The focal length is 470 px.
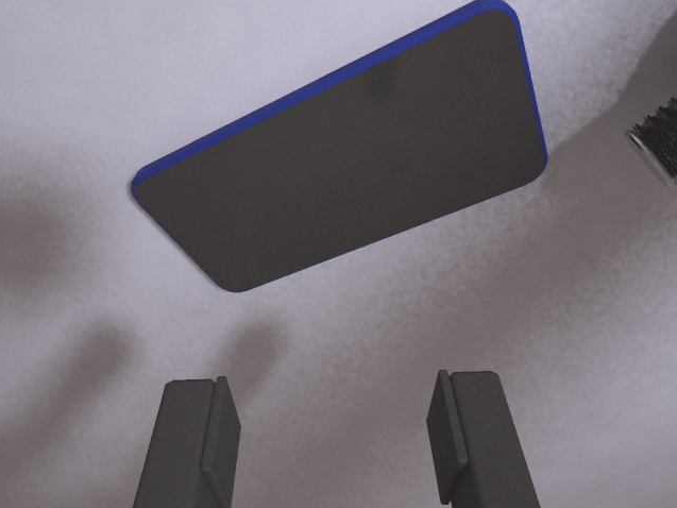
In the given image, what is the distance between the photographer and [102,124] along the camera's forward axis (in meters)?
0.178

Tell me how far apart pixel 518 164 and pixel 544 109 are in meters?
0.022

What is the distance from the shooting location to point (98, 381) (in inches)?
11.42

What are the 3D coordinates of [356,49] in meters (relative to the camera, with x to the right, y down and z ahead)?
(0.006, -0.070, 0.162)

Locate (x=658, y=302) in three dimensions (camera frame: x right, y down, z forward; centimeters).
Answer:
(17.3, 2.6, 25.6)

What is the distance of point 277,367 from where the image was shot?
28.6 centimetres

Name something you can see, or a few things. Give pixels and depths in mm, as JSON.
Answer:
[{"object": "phone", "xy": [356, 153], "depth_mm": 180}]

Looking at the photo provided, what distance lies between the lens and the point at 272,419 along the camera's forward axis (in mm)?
327

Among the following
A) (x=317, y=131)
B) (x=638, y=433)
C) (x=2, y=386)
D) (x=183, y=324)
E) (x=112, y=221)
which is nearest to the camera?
(x=317, y=131)

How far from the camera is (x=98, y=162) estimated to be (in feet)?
0.617

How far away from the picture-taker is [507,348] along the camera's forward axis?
27.9 centimetres

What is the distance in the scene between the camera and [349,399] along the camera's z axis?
31.2 centimetres

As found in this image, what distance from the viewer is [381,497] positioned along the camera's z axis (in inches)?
16.78

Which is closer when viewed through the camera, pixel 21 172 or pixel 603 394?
pixel 21 172

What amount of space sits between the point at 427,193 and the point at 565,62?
6.7cm

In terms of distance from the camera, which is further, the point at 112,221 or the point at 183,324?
the point at 183,324

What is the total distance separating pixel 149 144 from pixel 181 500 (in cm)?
13.8

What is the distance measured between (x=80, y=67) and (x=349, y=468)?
339mm
